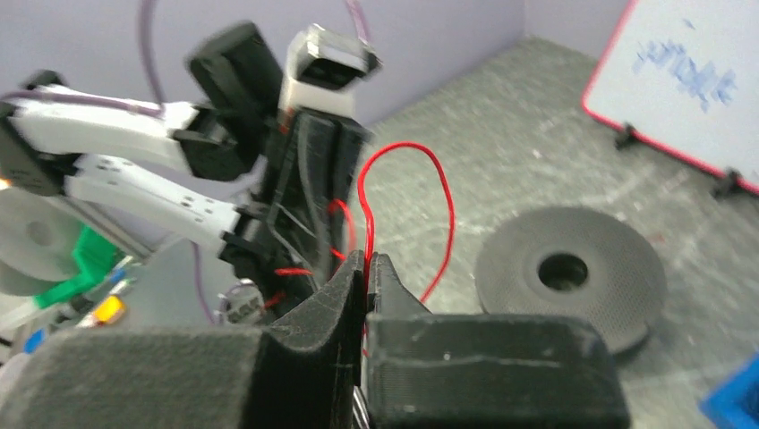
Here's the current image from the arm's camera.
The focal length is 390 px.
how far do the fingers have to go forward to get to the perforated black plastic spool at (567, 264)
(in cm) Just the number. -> 17.5
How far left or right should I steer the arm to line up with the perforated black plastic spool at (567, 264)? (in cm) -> 22.6 to the right
